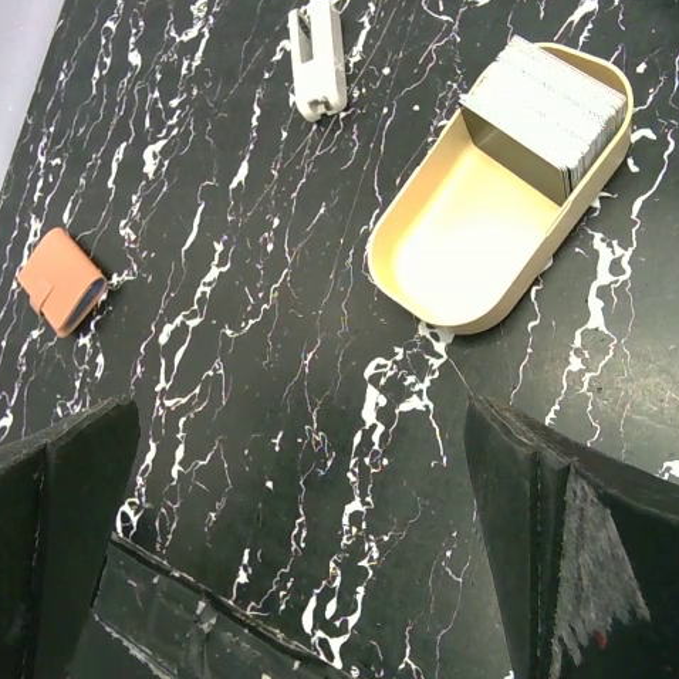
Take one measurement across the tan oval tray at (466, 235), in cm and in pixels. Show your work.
Actual span: about 10.6 cm
Edges: (440, 136), (569, 231)
Span in the image = sqrt((569 - 440)^2 + (231 - 136)^2) = 160 px
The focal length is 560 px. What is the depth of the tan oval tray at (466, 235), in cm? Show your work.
Distance from the camera = focal length * actual span / span in the image = 560 * 10.6 / 160 = 37.1 cm
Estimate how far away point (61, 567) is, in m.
0.11
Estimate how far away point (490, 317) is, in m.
0.35
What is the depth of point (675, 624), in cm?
6.6
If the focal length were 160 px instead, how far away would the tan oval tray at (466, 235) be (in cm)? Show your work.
Distance from the camera = focal length * actual span / span in the image = 160 * 10.6 / 160 = 10.6 cm
